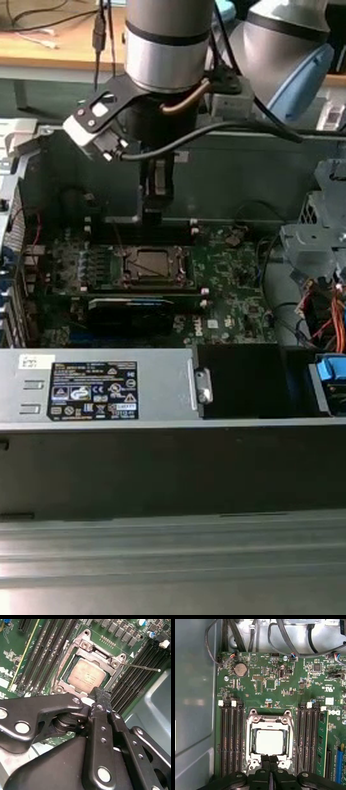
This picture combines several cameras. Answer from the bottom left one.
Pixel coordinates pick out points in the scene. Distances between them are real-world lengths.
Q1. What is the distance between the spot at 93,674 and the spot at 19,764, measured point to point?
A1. Approximately 0.167 metres

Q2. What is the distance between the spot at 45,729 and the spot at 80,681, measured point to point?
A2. Approximately 0.129 metres

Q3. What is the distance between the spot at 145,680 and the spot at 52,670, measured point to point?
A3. Approximately 0.131 metres

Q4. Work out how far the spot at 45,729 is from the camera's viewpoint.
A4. Approximately 0.099 metres

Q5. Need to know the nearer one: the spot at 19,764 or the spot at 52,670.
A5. The spot at 19,764

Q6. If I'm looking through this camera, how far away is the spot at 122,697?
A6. Approximately 0.240 metres

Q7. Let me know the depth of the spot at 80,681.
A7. Approximately 0.218 metres

